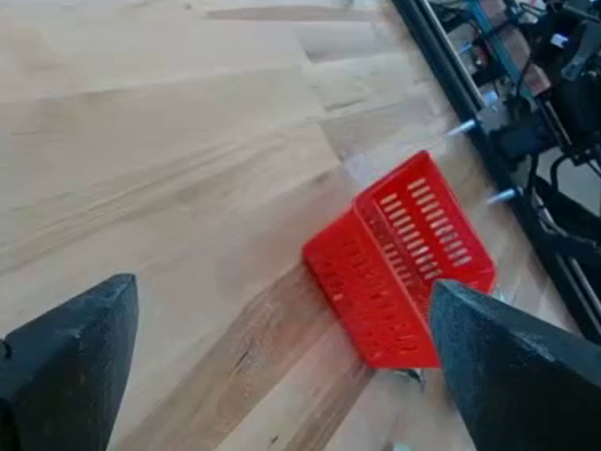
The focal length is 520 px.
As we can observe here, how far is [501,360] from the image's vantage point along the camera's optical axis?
3.43 inches

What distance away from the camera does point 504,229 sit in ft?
2.31

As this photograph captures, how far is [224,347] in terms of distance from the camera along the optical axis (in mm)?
256

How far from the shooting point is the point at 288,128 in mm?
382

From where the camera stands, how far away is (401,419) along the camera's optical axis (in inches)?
13.49

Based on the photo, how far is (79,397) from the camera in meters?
0.07

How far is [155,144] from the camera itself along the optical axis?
0.897 feet

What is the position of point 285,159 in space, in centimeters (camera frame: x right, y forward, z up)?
(-1.2, 36.3, 4.7)

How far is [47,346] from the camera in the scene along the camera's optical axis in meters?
0.07

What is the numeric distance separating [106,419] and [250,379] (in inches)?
7.05

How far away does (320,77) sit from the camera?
0.45m

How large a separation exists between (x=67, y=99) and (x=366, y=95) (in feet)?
1.09

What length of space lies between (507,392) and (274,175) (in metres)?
0.27

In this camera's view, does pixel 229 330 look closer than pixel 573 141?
Yes

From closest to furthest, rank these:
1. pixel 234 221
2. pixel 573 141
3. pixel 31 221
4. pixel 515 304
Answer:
pixel 31 221
pixel 234 221
pixel 515 304
pixel 573 141

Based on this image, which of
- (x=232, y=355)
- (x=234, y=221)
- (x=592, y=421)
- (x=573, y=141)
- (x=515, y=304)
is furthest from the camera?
(x=573, y=141)

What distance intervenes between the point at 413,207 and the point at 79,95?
0.26 m

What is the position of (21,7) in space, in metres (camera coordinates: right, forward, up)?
(-0.138, 0.240, 0.108)

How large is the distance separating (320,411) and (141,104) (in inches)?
7.72

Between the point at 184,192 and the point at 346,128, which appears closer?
the point at 184,192

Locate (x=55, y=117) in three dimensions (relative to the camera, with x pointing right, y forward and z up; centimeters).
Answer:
(-11.5, 23.1, 5.1)

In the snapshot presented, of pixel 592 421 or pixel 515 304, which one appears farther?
pixel 515 304

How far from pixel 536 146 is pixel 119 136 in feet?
2.03
